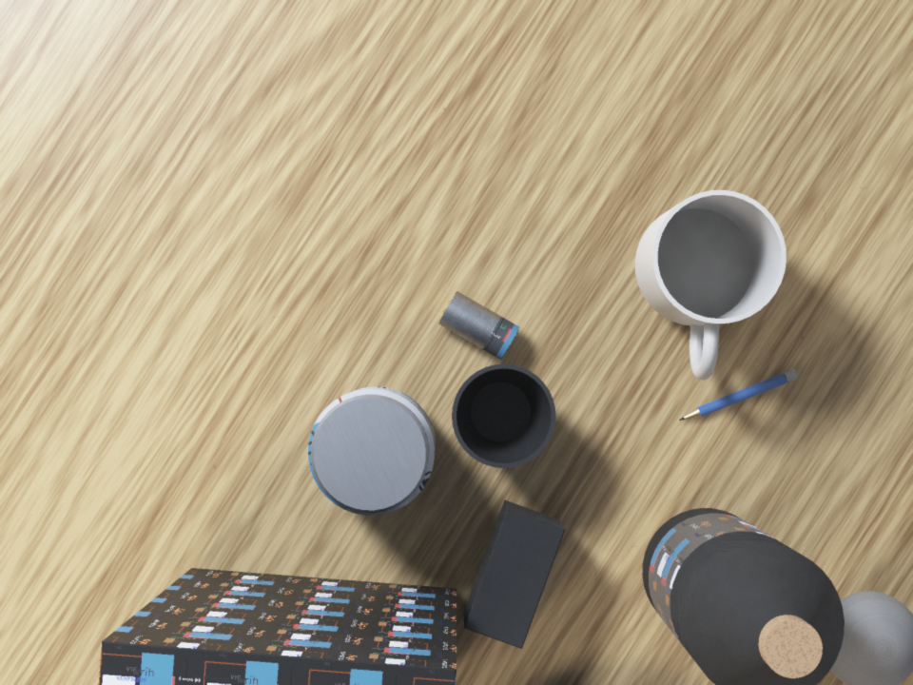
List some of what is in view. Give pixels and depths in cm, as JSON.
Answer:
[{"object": "bottle", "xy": [743, 600], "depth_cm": 92.8}, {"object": "cup", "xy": [503, 416], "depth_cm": 119.1}]

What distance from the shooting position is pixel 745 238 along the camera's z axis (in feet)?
3.908

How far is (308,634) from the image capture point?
0.962 meters

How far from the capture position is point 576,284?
1195mm

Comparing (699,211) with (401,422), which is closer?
(401,422)

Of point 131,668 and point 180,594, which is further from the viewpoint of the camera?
point 180,594

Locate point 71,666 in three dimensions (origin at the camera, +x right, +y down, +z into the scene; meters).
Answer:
(-0.267, 0.224, 1.194)

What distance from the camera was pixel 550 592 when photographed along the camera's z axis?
1.194m

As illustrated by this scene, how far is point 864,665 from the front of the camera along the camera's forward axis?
1.131 meters

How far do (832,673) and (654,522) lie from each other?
161 millimetres

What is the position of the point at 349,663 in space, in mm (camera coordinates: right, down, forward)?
(-55, 166, 891)

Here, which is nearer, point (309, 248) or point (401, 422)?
point (401, 422)

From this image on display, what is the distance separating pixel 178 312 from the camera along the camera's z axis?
3.921 feet

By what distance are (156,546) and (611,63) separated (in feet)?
1.510

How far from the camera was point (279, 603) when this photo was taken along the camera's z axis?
3.489 ft

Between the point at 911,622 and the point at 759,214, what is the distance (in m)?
0.291

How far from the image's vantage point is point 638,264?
1173 mm

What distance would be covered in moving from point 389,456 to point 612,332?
199mm
